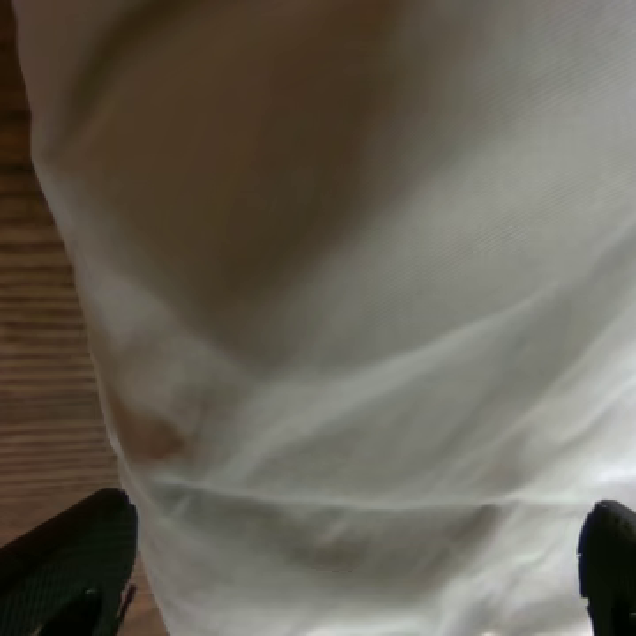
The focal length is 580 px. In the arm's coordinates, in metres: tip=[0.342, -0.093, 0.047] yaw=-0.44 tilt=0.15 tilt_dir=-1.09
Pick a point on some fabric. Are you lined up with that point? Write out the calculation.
Fabric: pixel (495, 244)
Spot straight below the gripper: (340, 406)
Error right in the picture: about 0.029 m
Error up in the picture: about 0.034 m
Picture right, in the arm's axes = (cos(yaw), sin(yaw)) = (cos(-0.44), sin(-0.44)) = (0.905, -0.426)
Picture up, in the arm's axes = (-sin(yaw), cos(yaw)) = (0.426, 0.905)
Move = error right * picture right + error up * picture up = 0.029 * (0.905, -0.426) + 0.034 * (0.426, 0.905) = (0.041, 0.018) m
New position = tip + move = (0.342, -0.093) + (0.041, 0.018) = (0.383, -0.075) m
Distance to move = sqrt(0.041^2 + 0.018^2) = 0.045 m
Lined up (within 0.02 m)? 0.045 >= 0.02, so no
